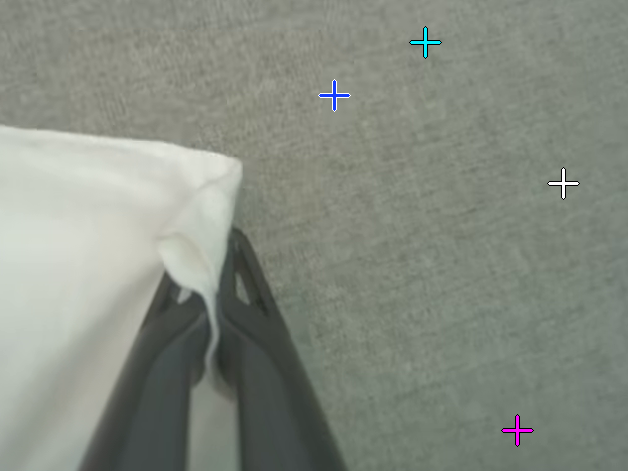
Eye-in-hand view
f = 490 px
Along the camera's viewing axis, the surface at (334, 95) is 4.7 inches out.
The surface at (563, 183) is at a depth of 5.1 inches.
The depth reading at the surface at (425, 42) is 5.1 inches.
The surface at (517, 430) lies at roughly 4.7 inches from the camera.
